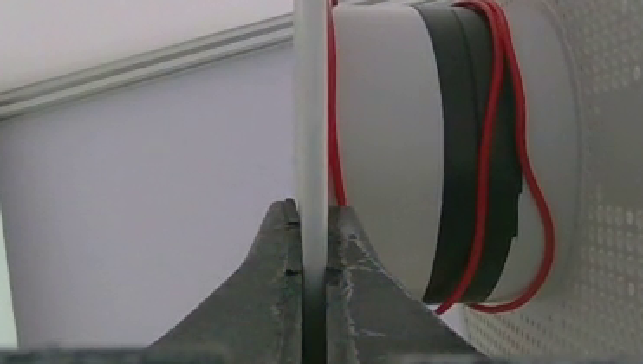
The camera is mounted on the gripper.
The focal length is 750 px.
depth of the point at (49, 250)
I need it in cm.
The point at (49, 250) sits about 91.6 cm away.
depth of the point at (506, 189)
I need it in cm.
The point at (506, 189) sits about 18.7 cm away.
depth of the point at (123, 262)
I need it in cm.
The point at (123, 262) sits about 91.2 cm away.
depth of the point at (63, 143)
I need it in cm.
The point at (63, 143) sits about 96.9 cm away.
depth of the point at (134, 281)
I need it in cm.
The point at (134, 281) sits about 90.2 cm away.
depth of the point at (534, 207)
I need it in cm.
The point at (534, 207) sits about 18.7 cm away.
